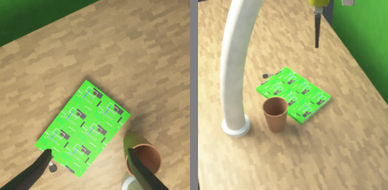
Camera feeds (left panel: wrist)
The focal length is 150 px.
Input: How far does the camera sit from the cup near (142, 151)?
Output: Estimated at 40.6 cm.
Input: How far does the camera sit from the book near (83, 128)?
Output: Estimated at 41.2 cm.
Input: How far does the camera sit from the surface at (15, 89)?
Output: Estimated at 41.9 cm.
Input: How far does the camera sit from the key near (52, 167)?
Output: Estimated at 44.3 cm.
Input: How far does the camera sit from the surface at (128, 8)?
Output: Estimated at 38.2 cm.
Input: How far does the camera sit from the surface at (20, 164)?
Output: Estimated at 44.7 cm.
